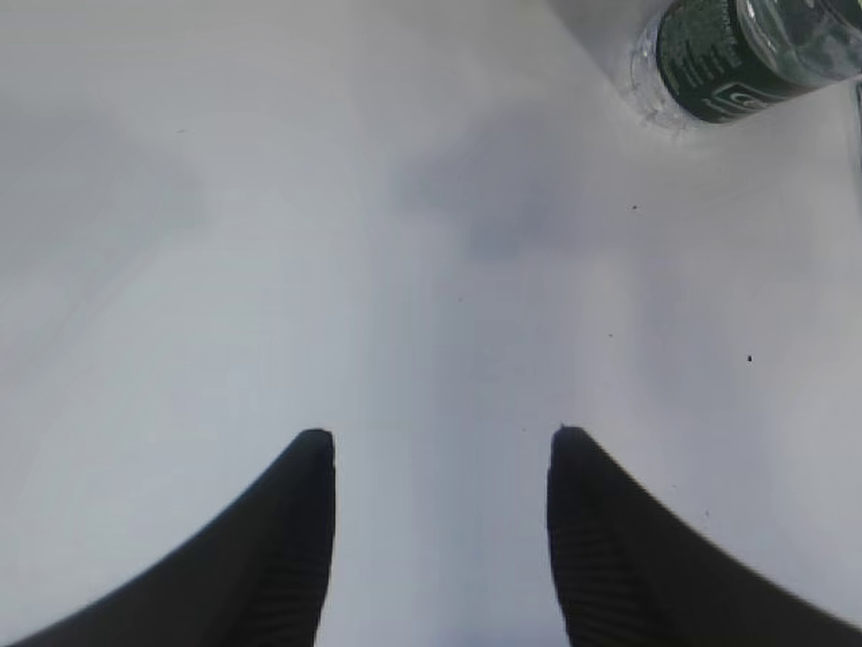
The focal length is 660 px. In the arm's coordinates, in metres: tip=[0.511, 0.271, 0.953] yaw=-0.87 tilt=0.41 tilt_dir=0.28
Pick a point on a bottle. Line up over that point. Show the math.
Bottle: pixel (714, 61)
Where the gripper would land: (369, 373)
Gap right in the image ~ 0.122 m
Gap up in the image ~ 0.123 m
Image right, in the arm's axes = (cos(yaw), sin(yaw)) = (cos(-0.87), sin(-0.87)) = (0.645, -0.764)
Image up, in the arm's axes = (-sin(yaw), cos(yaw)) = (0.764, 0.645)
Move = gap right * image right + gap up * image up = 0.122 * (0.645, -0.764) + 0.123 * (0.764, 0.645) = (0.173, -0.014) m
New position = tip + move = (0.511, 0.271) + (0.173, -0.014) = (0.684, 0.257) m
Length of the move = sqrt(0.173**2 + (-0.014)**2) = 0.174 m
Lined up to begin with (within 0.02 m)? 0.174 >= 0.02, so no
